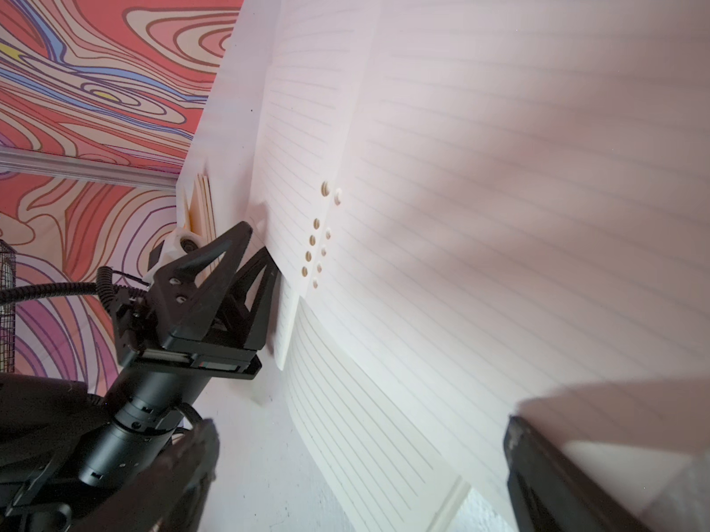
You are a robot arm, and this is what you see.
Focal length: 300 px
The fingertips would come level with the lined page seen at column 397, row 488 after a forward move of 1.9 centimeters.
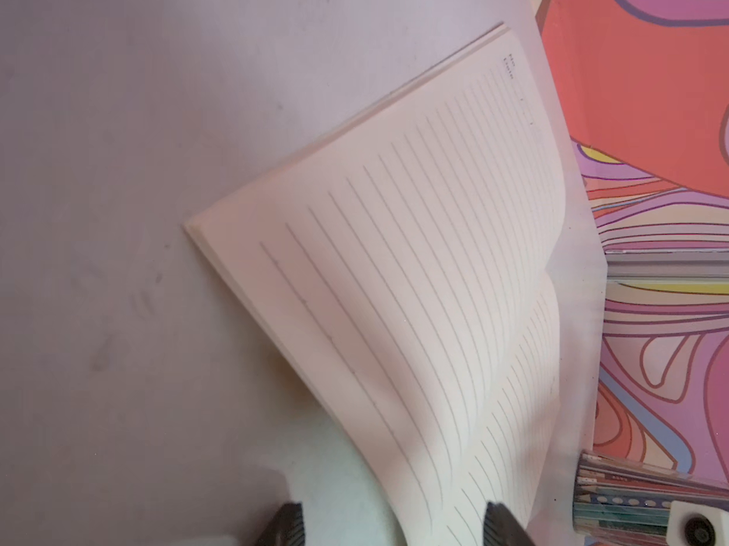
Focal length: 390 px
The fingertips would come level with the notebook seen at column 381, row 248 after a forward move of 5.0 centimeters.
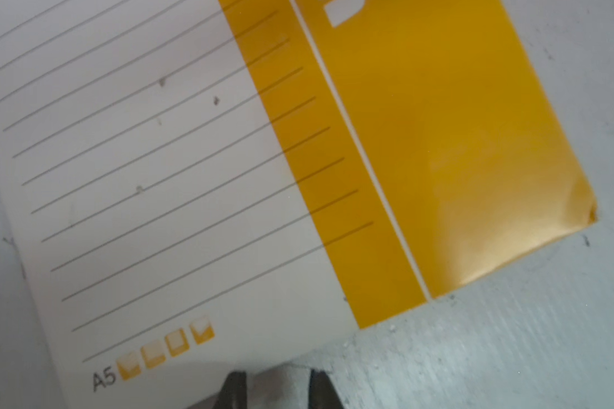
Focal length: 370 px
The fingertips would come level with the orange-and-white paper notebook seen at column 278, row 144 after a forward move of 5.2 centimeters.
